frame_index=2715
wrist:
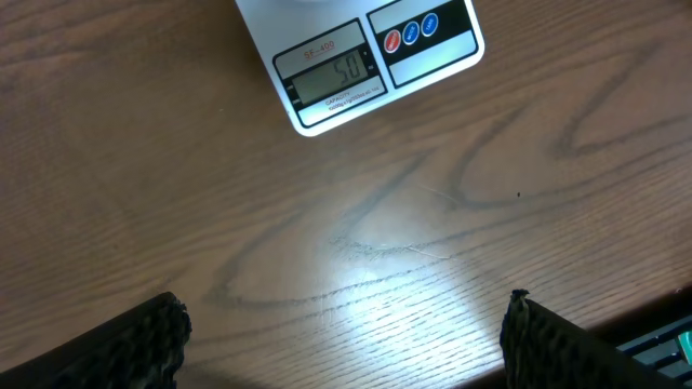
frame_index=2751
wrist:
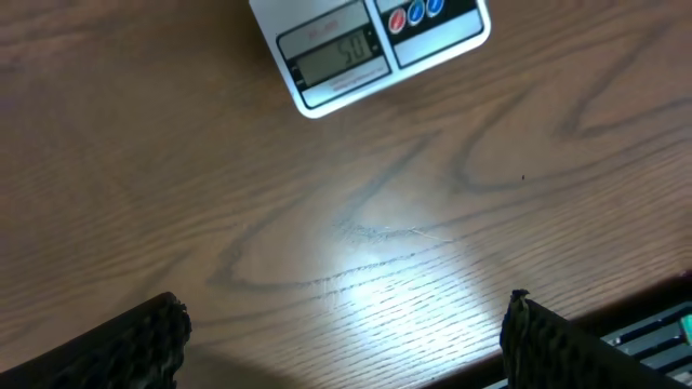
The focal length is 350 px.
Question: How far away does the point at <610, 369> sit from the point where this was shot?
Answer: 63 millimetres

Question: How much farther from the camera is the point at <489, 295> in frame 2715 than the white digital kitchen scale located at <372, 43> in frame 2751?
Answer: 45 millimetres

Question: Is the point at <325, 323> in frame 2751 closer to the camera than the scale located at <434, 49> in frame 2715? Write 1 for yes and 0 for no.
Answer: 0

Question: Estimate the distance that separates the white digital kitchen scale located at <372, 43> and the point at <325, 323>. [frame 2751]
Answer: 226 millimetres

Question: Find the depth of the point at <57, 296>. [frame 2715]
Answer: 290 millimetres

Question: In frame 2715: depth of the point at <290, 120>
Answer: 274 millimetres

